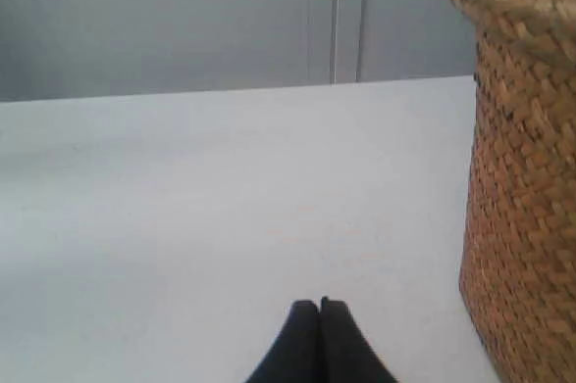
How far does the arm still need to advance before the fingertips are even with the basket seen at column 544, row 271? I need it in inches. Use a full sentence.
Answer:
The remaining forward travel before the fingers are even with the basket seen at column 544, row 271 is 3.3 in.
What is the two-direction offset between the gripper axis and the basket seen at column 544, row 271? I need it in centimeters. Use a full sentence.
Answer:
To center the basket seen at column 544, row 271 on the tool axis, the gripper moves 9.8 cm to the right and 2.8 cm down.
